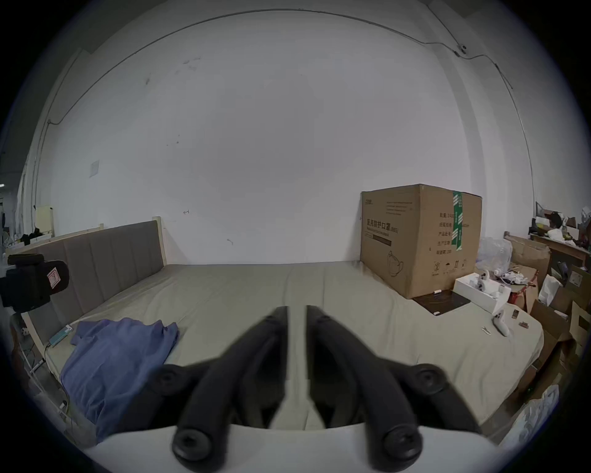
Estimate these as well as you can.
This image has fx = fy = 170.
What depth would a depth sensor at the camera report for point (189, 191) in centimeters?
108.2 cm or so.
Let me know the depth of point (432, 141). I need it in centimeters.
It's 102.2 cm away.
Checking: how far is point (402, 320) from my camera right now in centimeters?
About 50.3 cm from the camera.
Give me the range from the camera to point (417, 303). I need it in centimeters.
Its depth is about 59.2 cm.
